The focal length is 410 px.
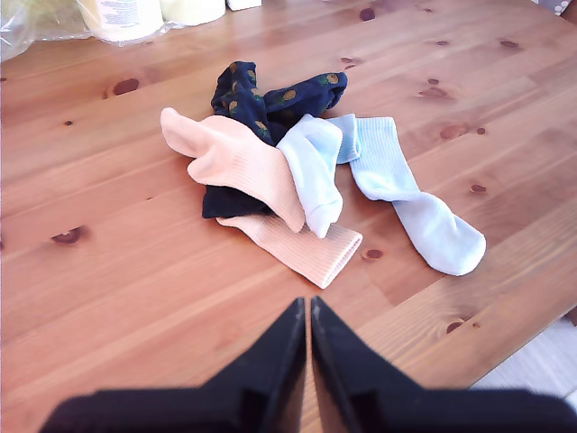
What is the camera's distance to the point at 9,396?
0.319m

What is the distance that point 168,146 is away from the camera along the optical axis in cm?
48.6

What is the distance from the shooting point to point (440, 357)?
0.352 metres

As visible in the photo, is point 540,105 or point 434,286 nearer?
point 434,286

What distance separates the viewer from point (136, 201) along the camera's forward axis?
435mm

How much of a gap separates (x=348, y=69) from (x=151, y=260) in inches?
15.39

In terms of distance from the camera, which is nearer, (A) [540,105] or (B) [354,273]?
(B) [354,273]

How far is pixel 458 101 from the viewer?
0.558 meters

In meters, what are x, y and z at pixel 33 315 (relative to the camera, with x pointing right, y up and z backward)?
(-0.228, -0.082, -0.359)

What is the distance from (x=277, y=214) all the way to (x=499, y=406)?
1.124 feet

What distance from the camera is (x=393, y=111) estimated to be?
541 mm

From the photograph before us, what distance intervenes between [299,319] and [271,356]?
2.2 centimetres

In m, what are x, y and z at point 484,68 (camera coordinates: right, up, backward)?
(0.281, 0.227, -0.607)

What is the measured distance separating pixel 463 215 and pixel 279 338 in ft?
1.289

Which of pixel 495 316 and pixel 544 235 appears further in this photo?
pixel 544 235

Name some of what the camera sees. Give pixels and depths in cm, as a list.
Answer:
- dark spotted socks [271,100]: 47.5 cm
- beige sock [302,246]: 40.4 cm

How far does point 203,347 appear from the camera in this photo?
13.70 inches

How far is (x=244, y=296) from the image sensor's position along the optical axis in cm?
37.7
